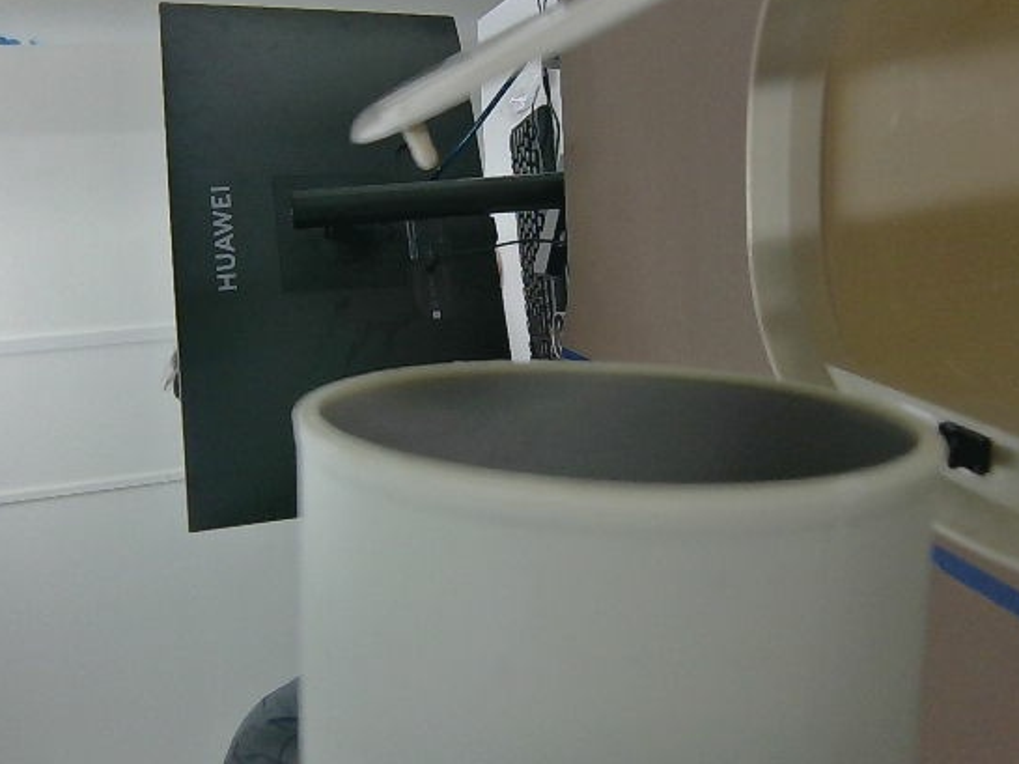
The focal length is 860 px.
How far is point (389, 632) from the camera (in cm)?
10.4
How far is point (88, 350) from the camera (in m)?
2.456
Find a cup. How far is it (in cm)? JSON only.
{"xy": [590, 563], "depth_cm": 9.6}
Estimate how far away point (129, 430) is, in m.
2.505
